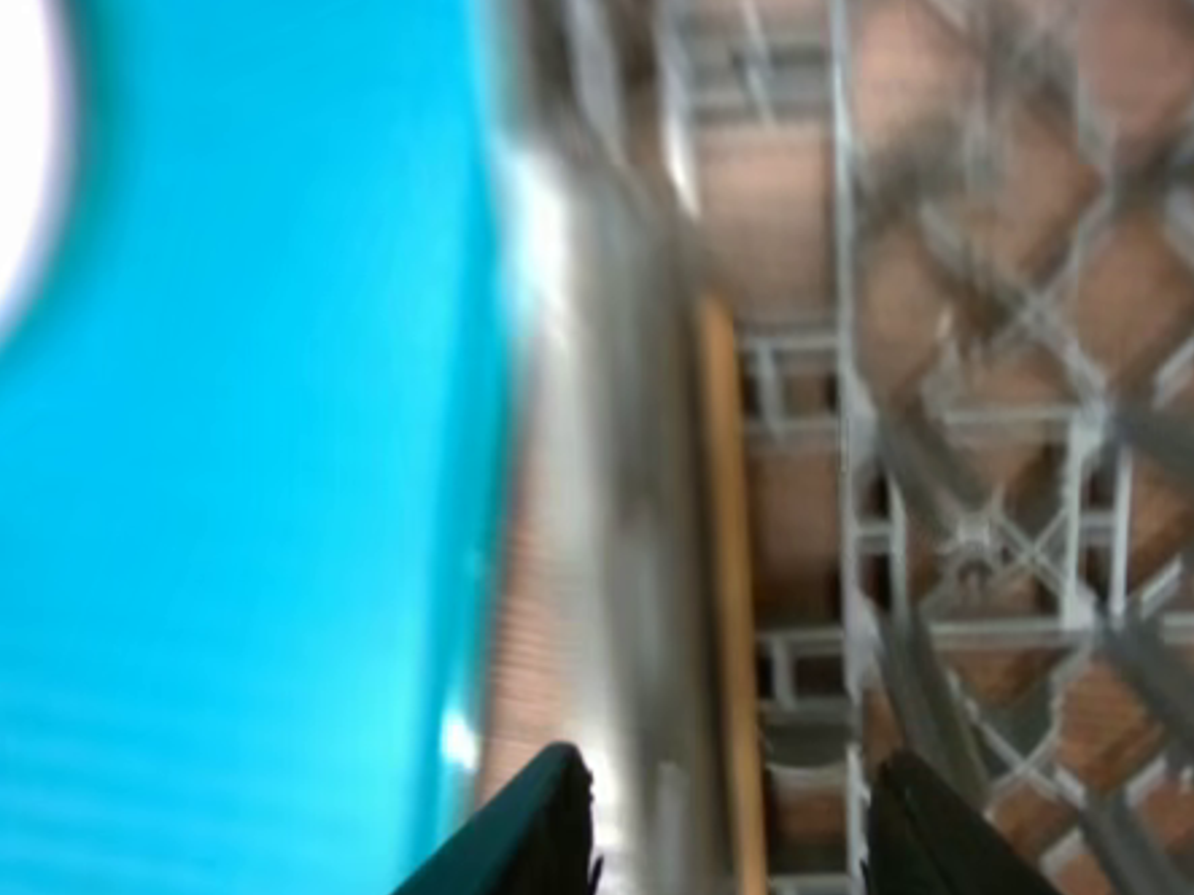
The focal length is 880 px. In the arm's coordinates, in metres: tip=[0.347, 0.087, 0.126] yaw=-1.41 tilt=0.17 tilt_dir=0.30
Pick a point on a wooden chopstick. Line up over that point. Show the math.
Wooden chopstick: pixel (726, 532)
Where the gripper would land: (740, 496)
Gap right in the image: about -0.003 m
Gap up in the image: about -0.009 m
Image right, in the arm's axes = (cos(yaw), sin(yaw)) = (cos(-1.41), sin(-1.41)) = (0.160, -0.987)
Image up, in the arm's axes = (-sin(yaw), cos(yaw)) = (0.987, 0.160)
Move = gap right * image right + gap up * image up = -0.003 * (0.160, -0.987) + (-0.009) * (0.987, 0.160) = (-0.009, 0.002) m
Target = tip + move = (0.347, 0.087) + (-0.009, 0.002) = (0.338, 0.089) m
Length of the move = sqrt((-0.009)^2 + 0.002^2) = 0.009 m
Lined up before the move (within 0.02 m)? 0.009 < 0.02, so yes
